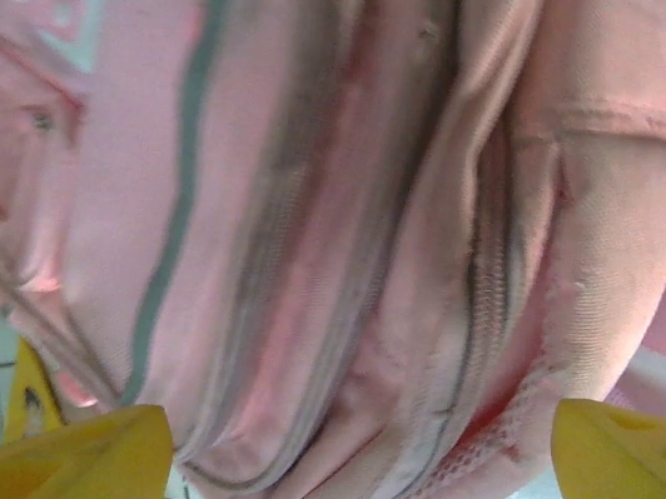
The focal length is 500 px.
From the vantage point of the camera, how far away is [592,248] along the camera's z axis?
105 mm

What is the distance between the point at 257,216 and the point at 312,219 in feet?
0.08

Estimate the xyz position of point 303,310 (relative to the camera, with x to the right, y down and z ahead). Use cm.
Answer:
(-0.9, 2.0, 15.9)

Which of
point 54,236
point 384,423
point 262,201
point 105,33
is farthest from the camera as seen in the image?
point 54,236

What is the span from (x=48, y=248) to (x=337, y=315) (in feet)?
0.64

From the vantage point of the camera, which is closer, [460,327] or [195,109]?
[460,327]

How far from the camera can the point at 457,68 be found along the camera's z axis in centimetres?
11.7

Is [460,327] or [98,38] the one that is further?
[98,38]

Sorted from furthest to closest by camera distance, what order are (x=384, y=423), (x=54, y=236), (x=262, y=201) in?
1. (x=54, y=236)
2. (x=262, y=201)
3. (x=384, y=423)

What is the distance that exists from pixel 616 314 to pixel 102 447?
0.345ft

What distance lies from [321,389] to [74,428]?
0.283 ft

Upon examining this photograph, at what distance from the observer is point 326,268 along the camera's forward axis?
0.15 meters

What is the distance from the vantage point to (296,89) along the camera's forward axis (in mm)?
148

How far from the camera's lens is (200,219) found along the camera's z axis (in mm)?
181

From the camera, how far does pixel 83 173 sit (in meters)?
0.24

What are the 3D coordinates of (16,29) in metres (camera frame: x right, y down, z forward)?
(-0.170, -0.119, 0.269)

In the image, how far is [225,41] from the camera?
0.537 feet

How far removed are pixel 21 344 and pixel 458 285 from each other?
0.40 metres

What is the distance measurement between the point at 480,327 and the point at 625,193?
43 mm

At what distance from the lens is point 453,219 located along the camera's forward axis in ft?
0.37

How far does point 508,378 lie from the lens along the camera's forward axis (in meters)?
0.12

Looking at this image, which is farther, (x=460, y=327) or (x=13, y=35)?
(x=13, y=35)

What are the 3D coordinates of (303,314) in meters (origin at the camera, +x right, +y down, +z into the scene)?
(-0.009, 0.021, 0.159)
